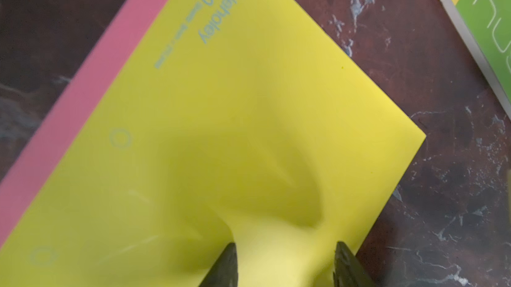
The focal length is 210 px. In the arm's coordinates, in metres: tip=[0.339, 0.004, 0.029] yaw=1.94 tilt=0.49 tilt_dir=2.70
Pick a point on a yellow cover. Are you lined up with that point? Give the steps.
Yellow cover: at (247, 94)
Where the gripper would land: (279, 238)
Gap right in the picture ≈ -0.014 m
Gap up in the picture ≈ 0.067 m
Picture right, in the arm's axes = (cos(yaw), sin(yaw)) = (cos(1.94), sin(1.94)) = (-0.361, 0.933)
Picture up, in the arm's axes = (-sin(yaw), cos(yaw)) = (-0.933, -0.361)
Move = gap right × picture right + gap up × picture up = -0.014 × (-0.361, 0.933) + 0.067 × (-0.933, -0.361) = (-0.057, -0.037) m
Goal = tip + move = (0.339, 0.004) + (-0.057, -0.037) = (0.282, -0.033) m
Length of the move = √((-0.057)² + (-0.037)²) = 0.068 m
Lined up (within 0.02 m)? 0.068 ≥ 0.02, so no
